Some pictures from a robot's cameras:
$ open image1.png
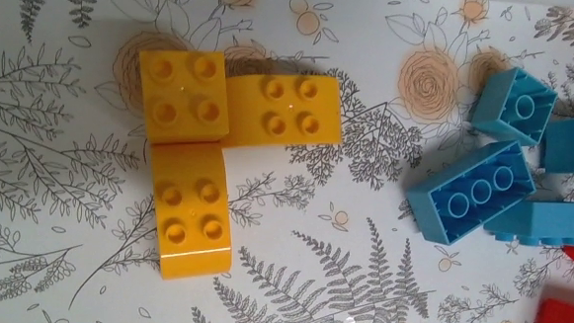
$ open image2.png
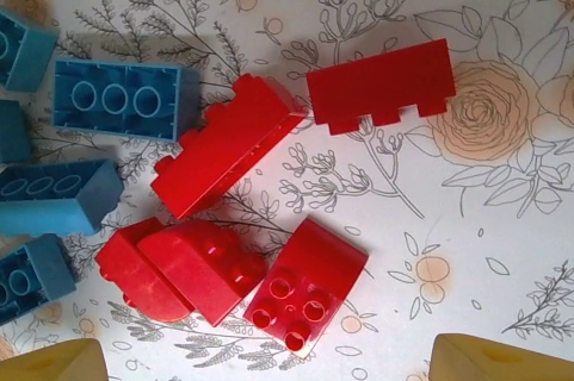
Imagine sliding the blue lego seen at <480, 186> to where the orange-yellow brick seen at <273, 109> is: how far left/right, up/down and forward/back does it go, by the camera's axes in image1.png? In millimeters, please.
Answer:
113 mm to the left, 33 mm up and 33 mm back
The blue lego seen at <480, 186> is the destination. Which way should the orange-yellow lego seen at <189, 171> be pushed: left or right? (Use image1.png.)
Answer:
right
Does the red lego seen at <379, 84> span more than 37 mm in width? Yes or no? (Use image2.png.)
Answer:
no
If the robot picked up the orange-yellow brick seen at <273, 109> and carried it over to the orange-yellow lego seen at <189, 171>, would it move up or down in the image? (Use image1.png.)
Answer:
down
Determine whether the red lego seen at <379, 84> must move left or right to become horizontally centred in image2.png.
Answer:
left
